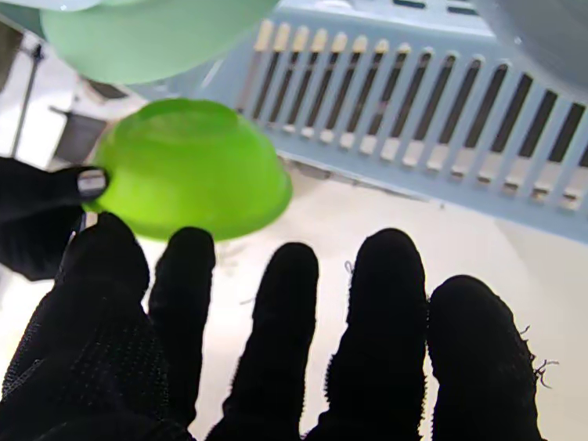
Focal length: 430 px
Measured in 3D, the distance from the spot at pixel (x=184, y=212) to the spot at pixel (x=236, y=279) is 48 cm.
The spot at pixel (x=30, y=142) has a depth from the camera of 146 cm.
Between the spot at pixel (x=509, y=238) and the spot at pixel (x=189, y=219), the lens is nearest to the spot at pixel (x=189, y=219).
Measured point to point, the spot at pixel (x=387, y=117) and the spot at pixel (x=509, y=238) are 20 cm apart.
The camera is separated from the spot at pixel (x=387, y=117) by 41 cm.
